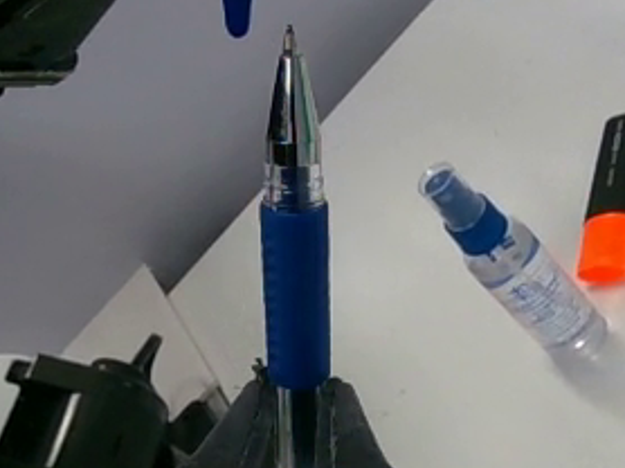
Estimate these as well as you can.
[request] To pick up the small blue-capped whitish bottle at column 506, row 255, how wide is it across in m?
[reply] Somewhere near 0.031 metres.
[request] Distance of the orange-ended black highlighter at column 617, row 192 from the lens in m?
[reply] Maybe 0.447 metres.
[request] What depth does the camera see the small blue-capped whitish bottle at column 506, row 255 at in m?
[reply] The depth is 0.374 metres.
